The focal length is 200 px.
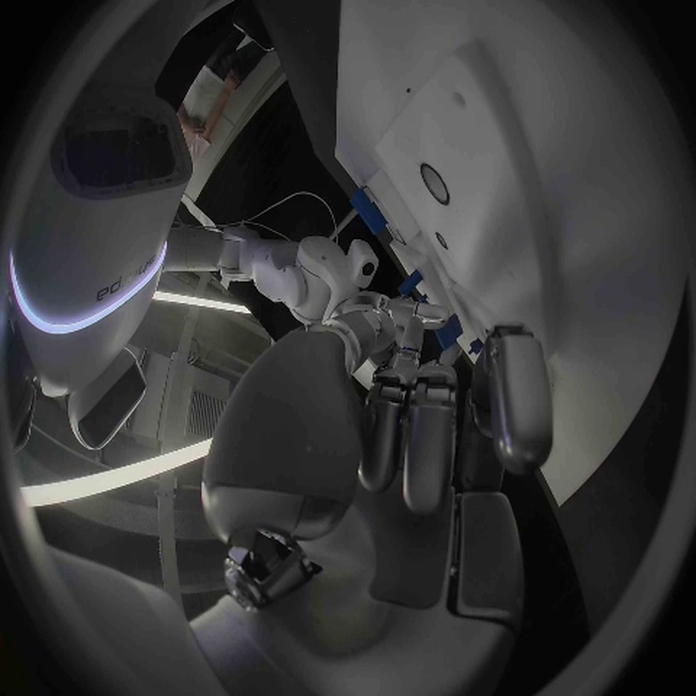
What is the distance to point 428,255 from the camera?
8.40 inches

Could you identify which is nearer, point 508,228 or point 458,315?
point 508,228

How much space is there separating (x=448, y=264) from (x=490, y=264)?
6.5 centimetres

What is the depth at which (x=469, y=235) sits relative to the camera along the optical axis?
0.267 feet

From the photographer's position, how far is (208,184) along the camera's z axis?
90.3 centimetres

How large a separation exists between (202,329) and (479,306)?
2.666 metres

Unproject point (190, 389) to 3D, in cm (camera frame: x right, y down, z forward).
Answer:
(-178.3, 35.9, 171.8)

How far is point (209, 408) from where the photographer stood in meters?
1.796

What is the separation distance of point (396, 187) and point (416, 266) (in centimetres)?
10.7

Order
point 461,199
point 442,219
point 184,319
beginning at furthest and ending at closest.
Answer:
point 184,319
point 442,219
point 461,199

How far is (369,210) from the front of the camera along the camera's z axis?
24.6 centimetres

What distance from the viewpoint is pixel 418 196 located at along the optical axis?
0.105 m

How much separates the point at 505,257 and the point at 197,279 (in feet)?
9.725

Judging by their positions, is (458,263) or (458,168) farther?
(458,263)

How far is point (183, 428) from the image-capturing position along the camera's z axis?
4.916ft

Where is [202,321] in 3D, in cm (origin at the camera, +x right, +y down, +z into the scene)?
(-183.7, -27.4, 198.7)

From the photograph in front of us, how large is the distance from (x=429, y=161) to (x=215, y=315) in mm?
2721

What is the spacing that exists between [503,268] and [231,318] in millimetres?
2758

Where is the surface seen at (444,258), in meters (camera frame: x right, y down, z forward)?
(0.075, -0.058, 0.140)

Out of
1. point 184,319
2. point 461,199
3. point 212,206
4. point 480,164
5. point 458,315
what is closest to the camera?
point 480,164

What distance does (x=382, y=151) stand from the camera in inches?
3.82

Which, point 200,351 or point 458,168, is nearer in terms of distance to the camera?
point 458,168

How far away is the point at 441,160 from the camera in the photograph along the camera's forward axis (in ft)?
0.189
